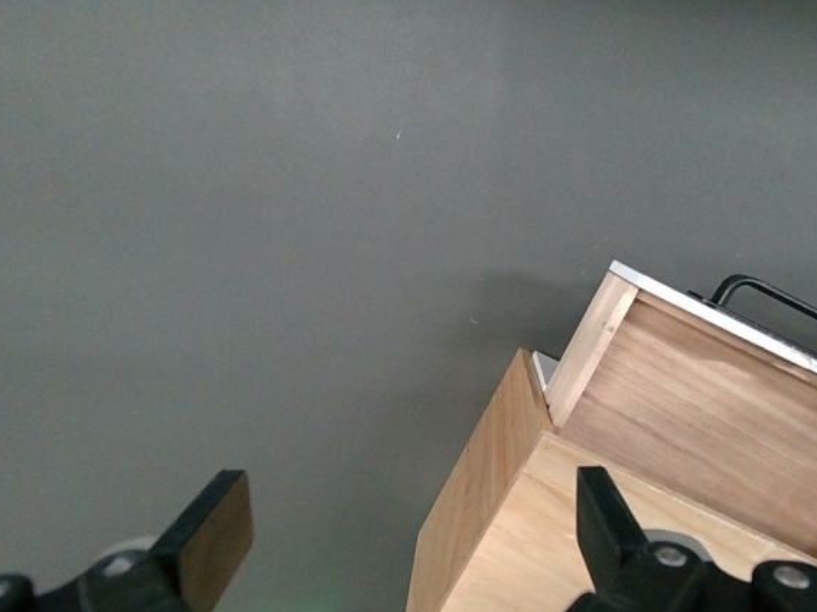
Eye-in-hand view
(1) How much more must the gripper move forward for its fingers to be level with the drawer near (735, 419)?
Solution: 30.5 centimeters
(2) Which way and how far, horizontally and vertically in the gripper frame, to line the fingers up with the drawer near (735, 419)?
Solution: 25.3 centimeters to the right, then 7.2 centimeters down
